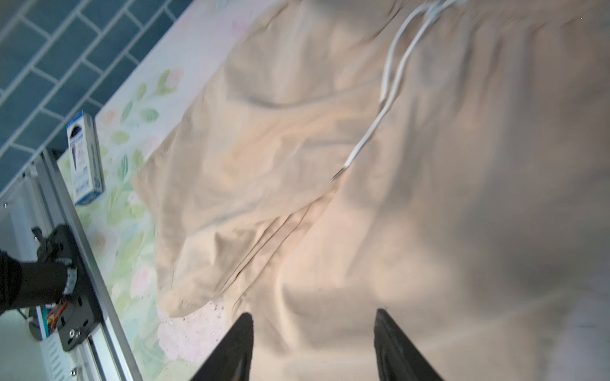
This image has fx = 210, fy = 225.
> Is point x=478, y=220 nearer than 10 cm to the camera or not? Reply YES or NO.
NO
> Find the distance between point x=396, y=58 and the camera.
28.8 cm
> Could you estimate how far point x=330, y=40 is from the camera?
32.3 cm
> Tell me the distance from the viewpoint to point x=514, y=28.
25.6 cm
